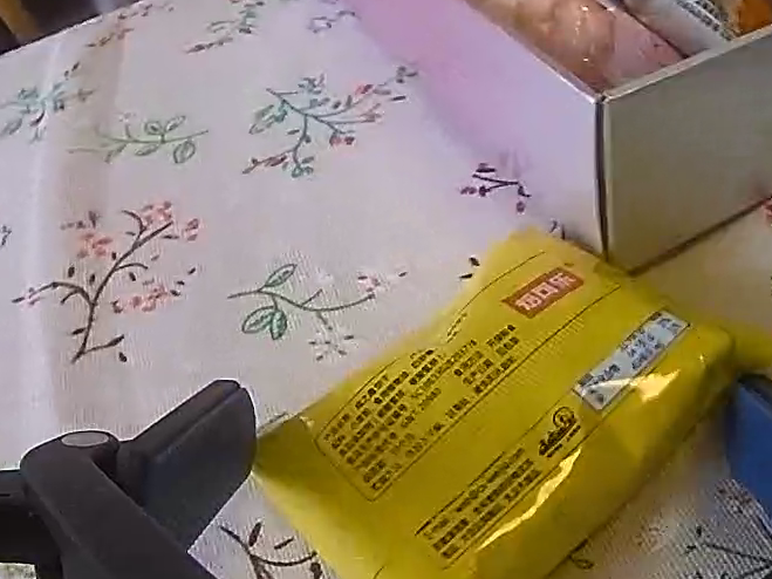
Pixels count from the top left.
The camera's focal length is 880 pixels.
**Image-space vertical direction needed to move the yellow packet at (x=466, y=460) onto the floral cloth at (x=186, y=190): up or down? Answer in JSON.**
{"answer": "up"}

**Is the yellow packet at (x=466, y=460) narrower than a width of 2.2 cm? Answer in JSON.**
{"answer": false}

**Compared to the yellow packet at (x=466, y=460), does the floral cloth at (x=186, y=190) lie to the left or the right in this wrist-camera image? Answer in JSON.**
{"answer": "left"}

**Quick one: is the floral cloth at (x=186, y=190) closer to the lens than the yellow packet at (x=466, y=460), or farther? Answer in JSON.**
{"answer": "farther"}

